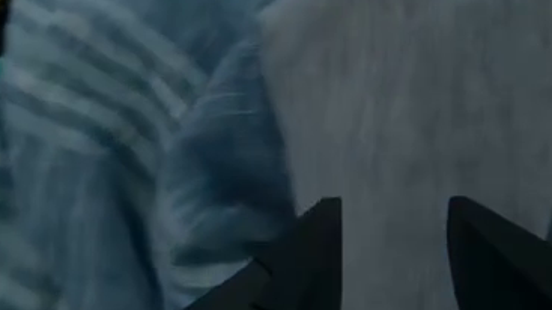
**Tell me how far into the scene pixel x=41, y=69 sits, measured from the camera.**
Approx. 227 millimeters.

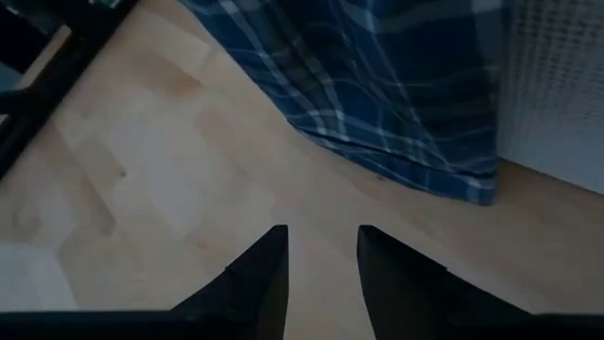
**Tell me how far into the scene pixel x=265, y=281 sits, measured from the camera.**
Approx. 68 millimeters.

